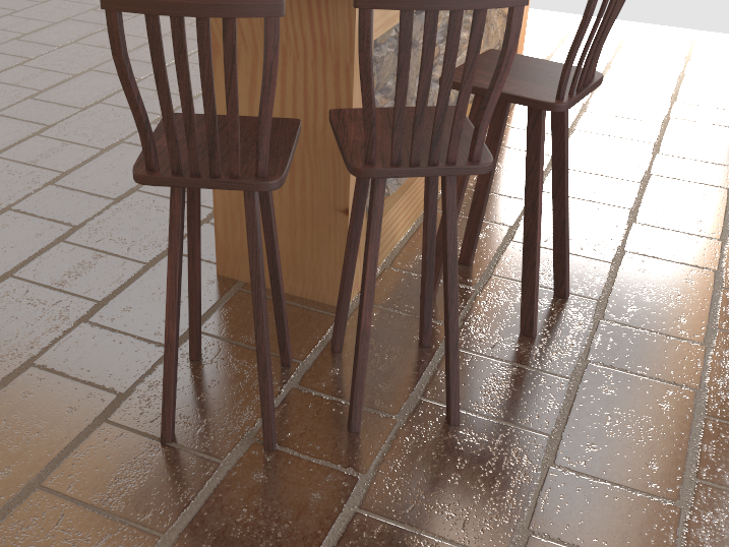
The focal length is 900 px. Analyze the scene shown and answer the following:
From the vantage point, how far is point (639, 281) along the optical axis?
3514mm

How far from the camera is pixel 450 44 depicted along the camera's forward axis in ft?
6.81

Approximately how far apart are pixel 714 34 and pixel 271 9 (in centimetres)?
537

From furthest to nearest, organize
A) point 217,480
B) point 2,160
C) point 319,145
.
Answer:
point 2,160 > point 319,145 > point 217,480

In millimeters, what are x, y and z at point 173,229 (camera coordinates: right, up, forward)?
(-503, 116, 2350)

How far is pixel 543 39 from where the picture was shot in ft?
20.4

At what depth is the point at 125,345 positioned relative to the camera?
3.02 meters

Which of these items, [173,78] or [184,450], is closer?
[184,450]

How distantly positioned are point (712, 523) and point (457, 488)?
2.21 ft

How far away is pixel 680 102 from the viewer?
5.23m

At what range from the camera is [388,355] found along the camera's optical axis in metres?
3.04

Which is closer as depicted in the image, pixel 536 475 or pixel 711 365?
pixel 536 475

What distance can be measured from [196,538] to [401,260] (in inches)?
61.2

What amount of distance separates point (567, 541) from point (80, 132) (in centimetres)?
325

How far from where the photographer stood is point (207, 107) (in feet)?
6.77

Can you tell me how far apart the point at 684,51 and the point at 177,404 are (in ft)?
15.3

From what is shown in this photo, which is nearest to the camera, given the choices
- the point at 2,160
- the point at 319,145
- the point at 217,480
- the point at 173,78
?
the point at 217,480

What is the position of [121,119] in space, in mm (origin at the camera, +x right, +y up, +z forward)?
(-1290, 817, 4712)

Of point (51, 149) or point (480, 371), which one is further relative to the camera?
point (51, 149)

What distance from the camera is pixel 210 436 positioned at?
105 inches

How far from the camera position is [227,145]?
2.36m

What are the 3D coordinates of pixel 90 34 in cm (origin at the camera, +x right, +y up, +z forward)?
(-185, 162, 599)

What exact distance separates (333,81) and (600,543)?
5.09ft
